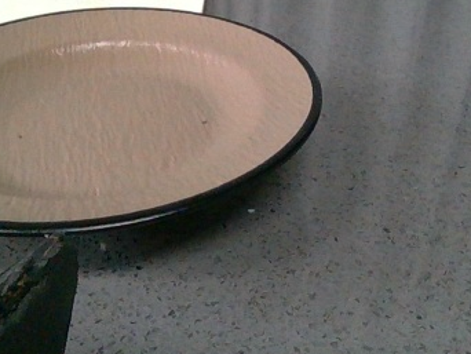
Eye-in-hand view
Prompt: How big is the gap between the gripper tips and the plate seen at (91, 120) (m)?
Response: Approx. 0.228 m.

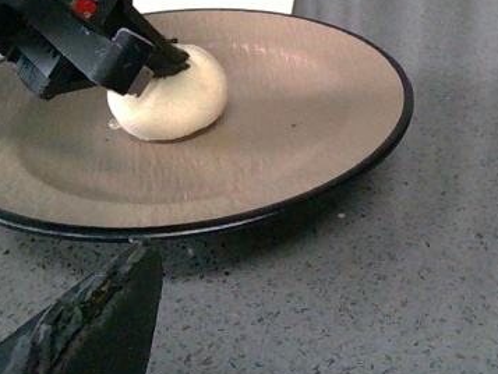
Prompt: How big is the gap between the gripper tips and the plate seen at (318, 110) (m)?
Response: Approx. 0.208 m.

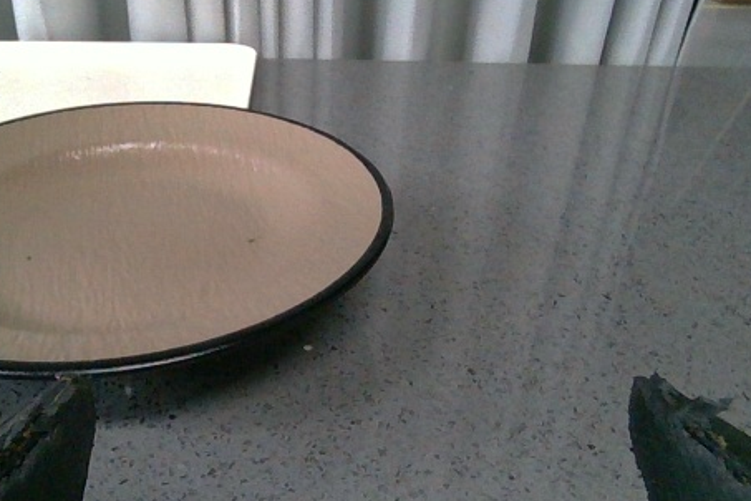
Prompt: How big is the gap between the gripper tips and the plate seen at (111, 238) (m)?
Response: Approx. 0.228 m.

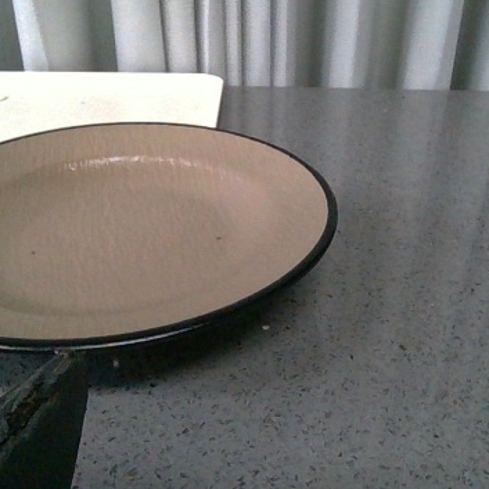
Prompt: How big is the gap between the gripper tips and the plate seen at (101, 236) (m)?
Response: Approx. 0.227 m.

